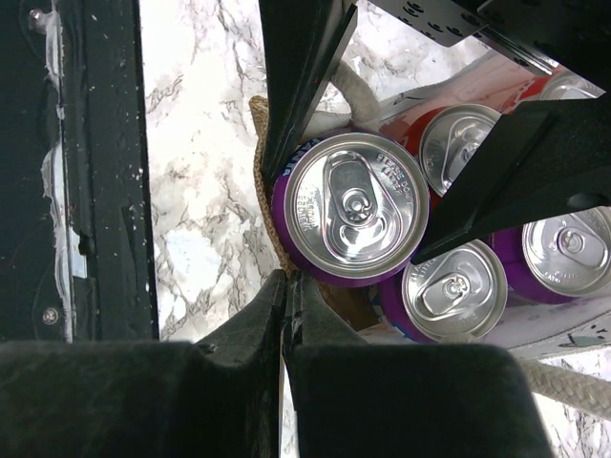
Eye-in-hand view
Query: Answer this for the image: the point at (71, 159) closer to the camera than the canvas bag seen at (260, 190)?
Result: No
Query: If I drew a straight line from the point at (575, 380) to the canvas bag seen at (260, 190), how long would it be (cm)?
Result: 12.3 centimeters
Query: What is the distance between the camera and the point at (511, 303) (cm)?
Result: 21.0 centimeters
